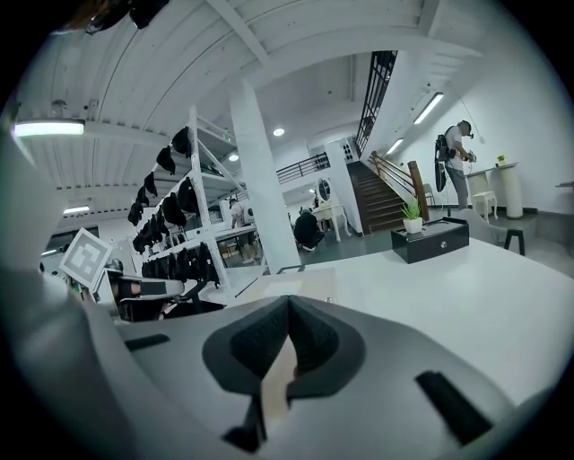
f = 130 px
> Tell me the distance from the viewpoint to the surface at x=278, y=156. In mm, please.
5982
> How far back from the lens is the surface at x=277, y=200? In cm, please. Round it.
120
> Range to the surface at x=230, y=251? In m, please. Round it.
4.46
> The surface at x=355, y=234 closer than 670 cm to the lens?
Yep
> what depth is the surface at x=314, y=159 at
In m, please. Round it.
5.87
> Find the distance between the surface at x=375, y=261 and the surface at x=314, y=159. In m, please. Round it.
6.49
